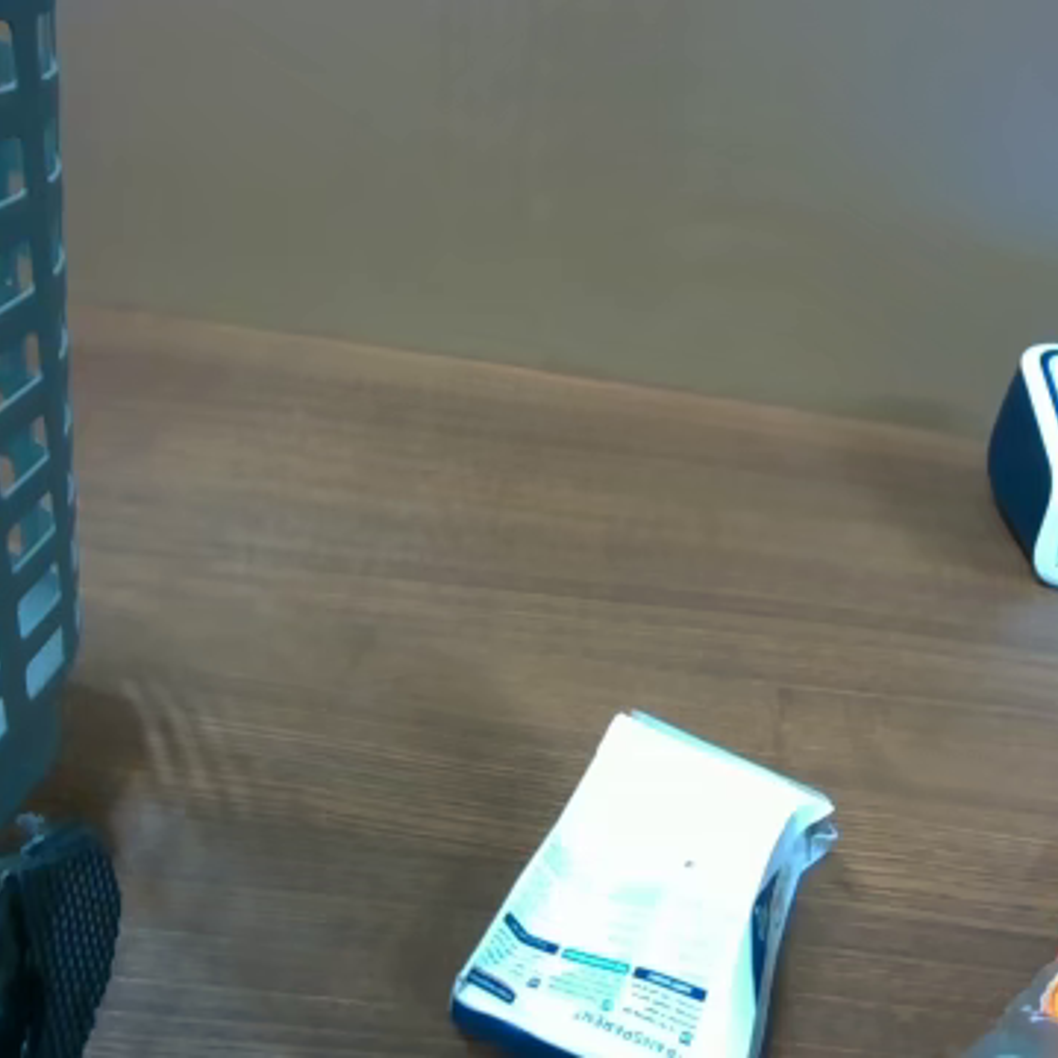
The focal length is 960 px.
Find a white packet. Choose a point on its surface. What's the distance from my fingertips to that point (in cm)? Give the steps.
Where the fingertips would meet: pixel (601, 869), depth ≈ 9.5 cm
White packet: pixel (624, 959), depth ≈ 25.0 cm
Forward = object depth − fingertip depth = 25.0 − 9.5 = 15.5 cm
Right of the fingertips ≈ 0.5 cm
Down from the fingertips ≈ 7.9 cm
Total distance = √(forward² + right² + down²) = √(15.5² + 0.5² + 7.9²) = 17.4 cm
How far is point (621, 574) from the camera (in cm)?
44.3
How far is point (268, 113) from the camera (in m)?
0.555
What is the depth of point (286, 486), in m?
0.470
